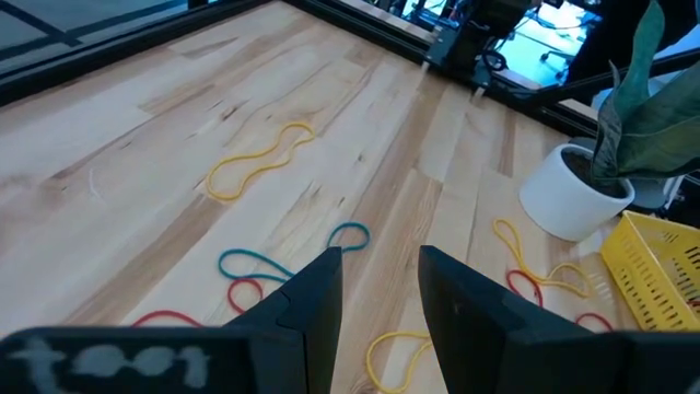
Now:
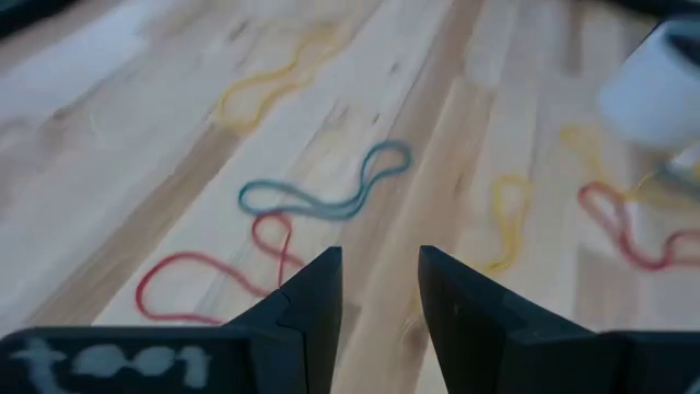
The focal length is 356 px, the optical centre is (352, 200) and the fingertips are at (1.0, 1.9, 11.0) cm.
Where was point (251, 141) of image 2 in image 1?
[232, 213]
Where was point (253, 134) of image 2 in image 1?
[234, 206]
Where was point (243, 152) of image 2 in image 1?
[224, 222]
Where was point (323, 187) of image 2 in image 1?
[293, 258]
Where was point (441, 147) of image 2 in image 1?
[395, 230]
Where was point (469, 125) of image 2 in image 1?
[419, 212]
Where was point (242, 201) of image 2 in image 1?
[221, 266]
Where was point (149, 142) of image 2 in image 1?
[141, 205]
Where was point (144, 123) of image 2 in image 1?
[139, 187]
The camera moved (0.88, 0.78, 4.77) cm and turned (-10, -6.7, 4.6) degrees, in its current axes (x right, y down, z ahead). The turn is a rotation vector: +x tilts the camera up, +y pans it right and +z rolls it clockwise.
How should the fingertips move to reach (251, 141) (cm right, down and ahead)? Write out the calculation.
Same point in image 1: (232, 213)
Lens distortion: small
With the camera's turn undone = (232, 213) rotated by (10, 6.7, -4.6) degrees = (275, 159)
Parallax in x = 275 − 251 = 24 px
Pixels from centre = 275 − 352 = -77 px
Depth = (focal length × move right − pixels from centre × move ahead) ÷ parallax = (356 × 0.88 − (-77) × 4.77) ÷ 24 = (313.28 − (-367.29)) ÷ 24 = 680.57 ÷ 24 = 28.4 cm
Right of the camera = (x − centre x) × depth ÷ focal length = (251 − 352) × 28.4 ÷ 356 = -8.1 cm
Down from the camera = (y − centre y) × depth ÷ focal length = (141 − 200) × 28.4 ÷ 356 = -4.7 cm
Offset = (right, down, depth) − fingertips = (-8.1, -4.7, 28.4) − (1.0, 1.9, 11.0) = (-9.1, -6.6, 17.4) cm
Between the fingers? no
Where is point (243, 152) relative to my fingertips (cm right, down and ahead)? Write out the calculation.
Same point in image 1: (224, 222)
Lens distortion: small
With the camera's turn undone = (224, 222) rotated by (10, 6.7, -4.6) degrees = (269, 168)
Parallax in x = 269 − 243 = 26 px
Pixels from centre = 269 − 352 = -83 px
Depth = (focal length × move right − pixels from centre × move ahead) ÷ parallax = (356 × 0.88 − (-83) × 4.77) ÷ 26 = (313.28 − (-395.91)) ÷ 26 = 709.19 ÷ 26 = 27.3 cm
Right of the camera = (x − centre x) × depth ÷ focal length = (243 − 352) × 27.3 ÷ 356 = -8.4 cm
Down from the camera = (y − centre y) × depth ÷ focal length = (152 − 200) × 27.3 ÷ 356 = -3.7 cm
Offset = (right, down, depth) − fingertips = (-8.4, -3.7, 27.3) − (1.0, 1.9, 11.0) = (-9.4, -5.6, 16.3) cm
Between the fingers? no
